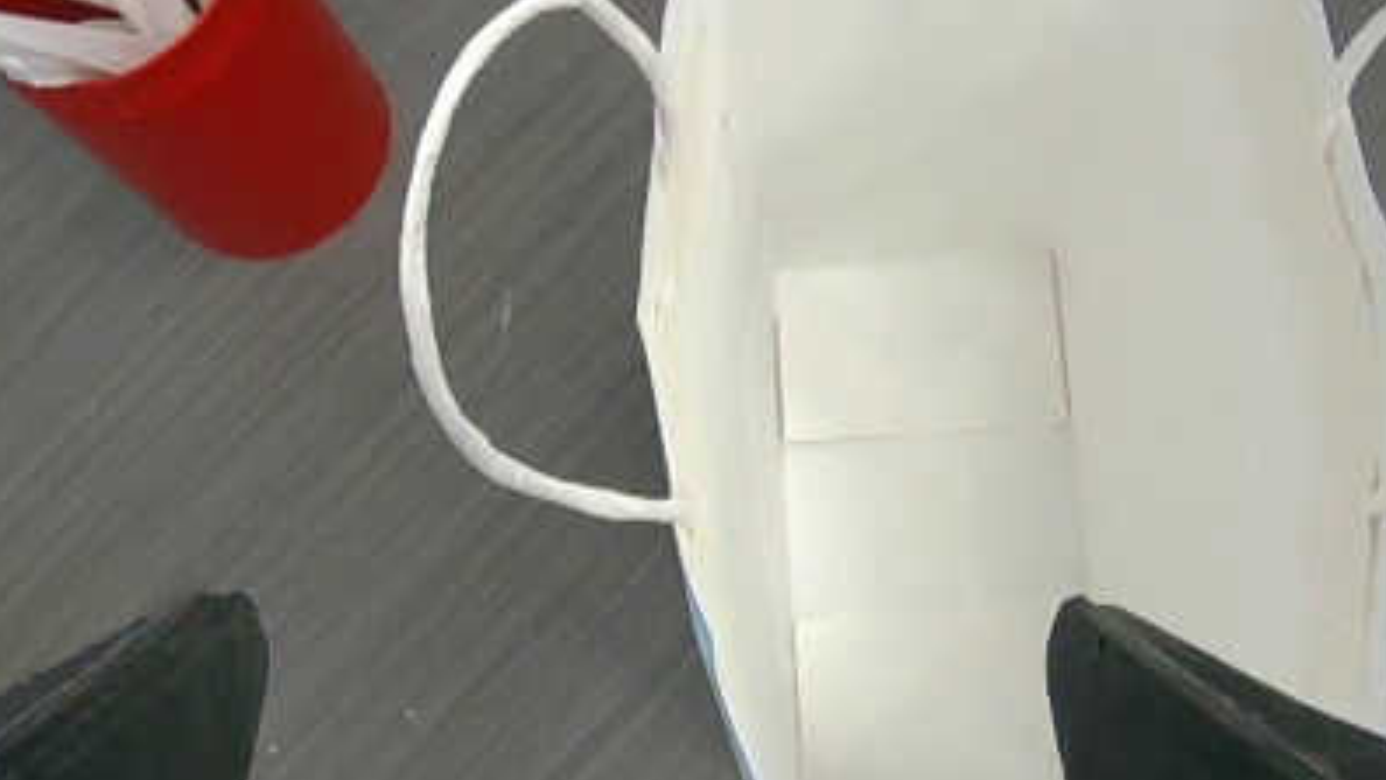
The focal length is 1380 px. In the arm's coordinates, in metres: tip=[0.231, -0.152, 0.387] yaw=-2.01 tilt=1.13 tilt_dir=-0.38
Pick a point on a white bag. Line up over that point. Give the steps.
White bag: at (1023, 302)
Spot straight below the gripper: (729, 694)
Gap right in the picture: about 0.096 m
Gap up in the picture: about 0.167 m
Picture right, in the arm's axes = (cos(yaw), sin(yaw)) = (cos(-2.01), sin(-2.01)) = (-0.425, -0.905)
Picture up, in the arm's axes = (-sin(yaw), cos(yaw)) = (0.905, -0.425)
Move = gap right * picture right + gap up * picture up = 0.096 * (-0.425, -0.905) + 0.167 * (0.905, -0.425) = (0.110, -0.158) m
New position = tip + move = (0.231, -0.152) + (0.110, -0.158) = (0.341, -0.310) m
Distance to move = sqrt(0.110^2 + (-0.158)^2) = 0.193 m
Lined up to begin with (within 0.02 m)? 0.193 >= 0.02, so no
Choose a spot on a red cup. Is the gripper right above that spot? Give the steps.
Red cup: at (246, 127)
Spot straight below the gripper: (729, 694)
Gap right in the picture: about -0.179 m
Gap up in the picture: about 0.207 m
Picture right, in the arm's axes = (cos(yaw), sin(yaw)) = (cos(-2.01), sin(-2.01)) = (-0.425, -0.905)
Picture up, in the arm's axes = (-sin(yaw), cos(yaw)) = (0.905, -0.425)
Move = gap right * picture right + gap up * picture up = -0.179 * (-0.425, -0.905) + 0.207 * (0.905, -0.425) = (0.263, 0.074) m
New position = tip + move = (0.231, -0.152) + (0.263, 0.074) = (0.494, -0.078) m
Distance to move = sqrt(0.263^2 + 0.074^2) = 0.273 m
Lined up (within 0.02 m)? 0.273 >= 0.02, so no
